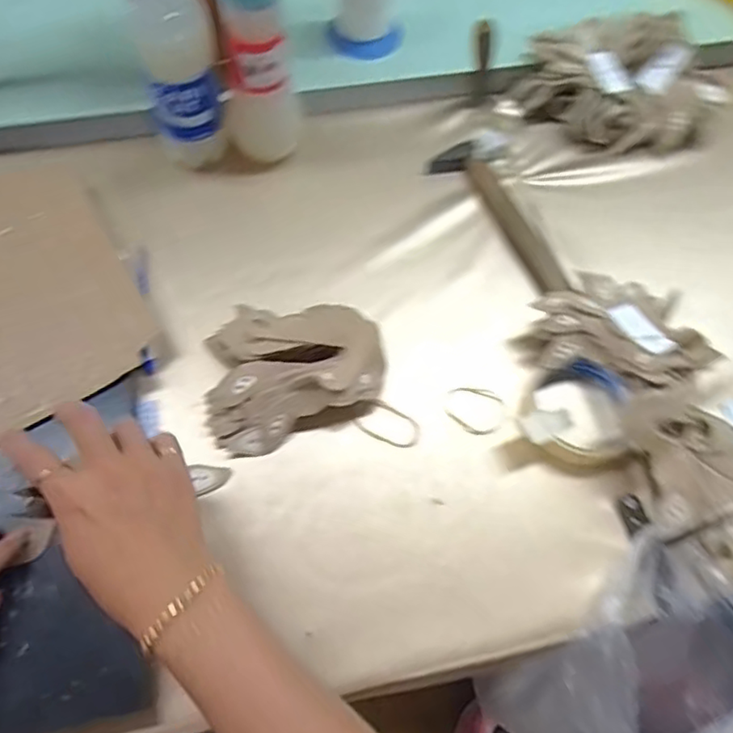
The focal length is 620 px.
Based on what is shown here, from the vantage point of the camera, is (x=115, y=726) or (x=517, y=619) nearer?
(x=115, y=726)

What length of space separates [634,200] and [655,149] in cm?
6.2

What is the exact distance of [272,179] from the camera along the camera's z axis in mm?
606

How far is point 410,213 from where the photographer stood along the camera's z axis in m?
0.595

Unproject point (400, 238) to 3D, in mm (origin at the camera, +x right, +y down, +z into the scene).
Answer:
(32, -122, 582)

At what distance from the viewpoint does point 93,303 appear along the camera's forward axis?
1.611 feet

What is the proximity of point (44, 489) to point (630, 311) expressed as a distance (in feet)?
1.465

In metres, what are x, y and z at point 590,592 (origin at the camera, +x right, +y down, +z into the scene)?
(0.159, 0.161, 0.452)

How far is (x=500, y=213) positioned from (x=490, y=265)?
0.203ft

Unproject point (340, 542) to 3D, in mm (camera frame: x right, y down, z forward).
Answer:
(-19, 127, 453)

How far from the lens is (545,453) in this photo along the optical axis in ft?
1.629

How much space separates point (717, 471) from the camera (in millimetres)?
443

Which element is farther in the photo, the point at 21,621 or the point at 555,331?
the point at 555,331

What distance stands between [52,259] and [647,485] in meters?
0.511

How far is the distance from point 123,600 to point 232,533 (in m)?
0.133

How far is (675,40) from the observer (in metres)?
0.626

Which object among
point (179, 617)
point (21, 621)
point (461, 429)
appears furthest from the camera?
point (461, 429)

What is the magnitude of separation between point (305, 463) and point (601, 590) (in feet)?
0.761

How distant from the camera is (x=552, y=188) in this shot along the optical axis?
0.615 meters

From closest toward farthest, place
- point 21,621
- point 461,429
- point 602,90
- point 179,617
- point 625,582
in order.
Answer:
1. point 179,617
2. point 21,621
3. point 625,582
4. point 461,429
5. point 602,90

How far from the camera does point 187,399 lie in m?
0.498

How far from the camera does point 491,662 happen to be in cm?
43.7

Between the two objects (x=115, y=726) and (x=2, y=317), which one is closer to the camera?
(x=115, y=726)
